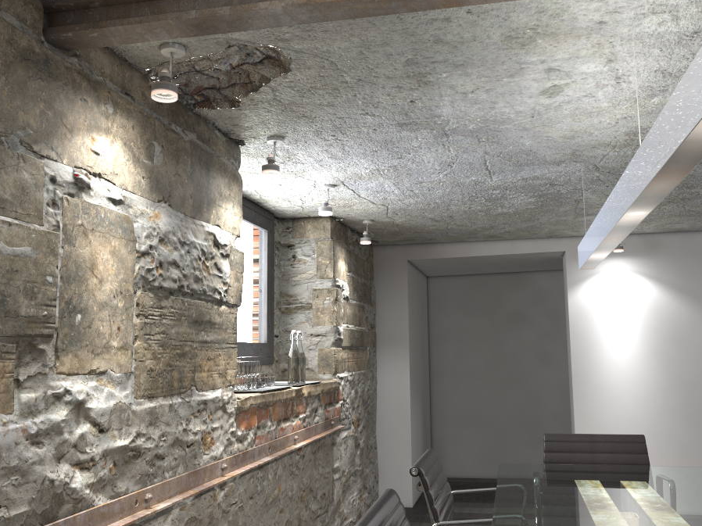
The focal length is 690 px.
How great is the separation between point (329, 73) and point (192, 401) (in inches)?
48.7

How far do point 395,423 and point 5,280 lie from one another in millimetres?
4451

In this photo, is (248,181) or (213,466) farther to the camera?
(248,181)

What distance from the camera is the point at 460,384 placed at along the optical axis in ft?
22.8

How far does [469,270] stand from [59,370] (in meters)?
5.25

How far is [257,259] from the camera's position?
429 cm

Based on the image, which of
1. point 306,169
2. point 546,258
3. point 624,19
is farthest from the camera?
point 546,258

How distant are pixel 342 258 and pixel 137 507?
113 inches

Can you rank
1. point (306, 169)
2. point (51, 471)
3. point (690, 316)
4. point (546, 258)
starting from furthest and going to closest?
point (546, 258), point (690, 316), point (306, 169), point (51, 471)

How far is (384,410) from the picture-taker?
5736 millimetres

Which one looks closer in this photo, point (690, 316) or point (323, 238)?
point (323, 238)

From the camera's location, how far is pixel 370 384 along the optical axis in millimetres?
5523

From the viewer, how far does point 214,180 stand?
275cm

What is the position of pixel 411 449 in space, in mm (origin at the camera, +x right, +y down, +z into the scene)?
(496, 1520, 5662)

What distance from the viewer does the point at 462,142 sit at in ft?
9.91

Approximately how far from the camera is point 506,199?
164 inches

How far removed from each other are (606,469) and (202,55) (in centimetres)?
243

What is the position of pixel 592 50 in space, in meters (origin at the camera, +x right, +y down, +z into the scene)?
(0.74, -0.65, 2.09)

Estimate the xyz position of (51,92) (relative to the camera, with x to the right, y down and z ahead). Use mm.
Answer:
(-766, -436, 1790)

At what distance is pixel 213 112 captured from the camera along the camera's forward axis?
8.61 ft

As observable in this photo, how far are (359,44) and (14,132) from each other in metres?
0.97

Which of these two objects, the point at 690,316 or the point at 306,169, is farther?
the point at 690,316

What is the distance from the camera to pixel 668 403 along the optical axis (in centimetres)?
525
